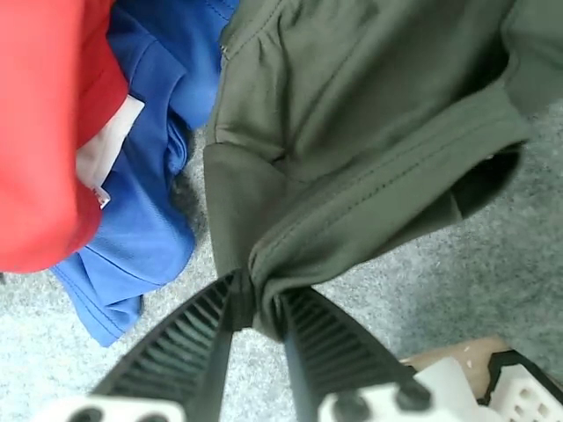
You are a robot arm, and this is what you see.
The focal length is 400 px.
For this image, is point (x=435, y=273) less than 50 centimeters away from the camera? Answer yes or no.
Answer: yes
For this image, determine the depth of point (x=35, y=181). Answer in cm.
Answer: 12.4 centimeters
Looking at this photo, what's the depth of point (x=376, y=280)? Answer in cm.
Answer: 21.7 centimeters
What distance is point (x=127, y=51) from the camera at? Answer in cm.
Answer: 18.5 centimeters
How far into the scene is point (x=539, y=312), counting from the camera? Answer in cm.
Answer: 20.2 centimeters
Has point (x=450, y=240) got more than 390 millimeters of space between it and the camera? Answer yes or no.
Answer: no
